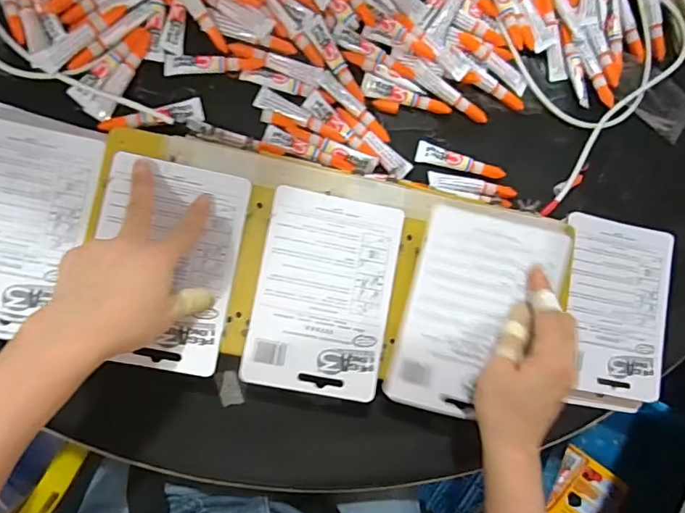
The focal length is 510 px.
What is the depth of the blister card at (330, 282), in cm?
42.3
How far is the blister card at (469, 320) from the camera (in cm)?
41.3
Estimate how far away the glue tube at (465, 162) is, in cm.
48.9
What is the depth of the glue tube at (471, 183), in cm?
48.5
